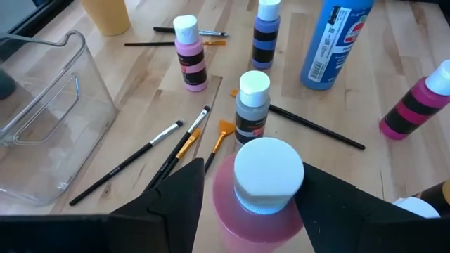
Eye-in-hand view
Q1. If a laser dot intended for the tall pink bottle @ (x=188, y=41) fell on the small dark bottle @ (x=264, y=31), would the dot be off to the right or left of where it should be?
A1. right

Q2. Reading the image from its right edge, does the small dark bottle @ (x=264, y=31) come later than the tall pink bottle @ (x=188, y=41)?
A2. no

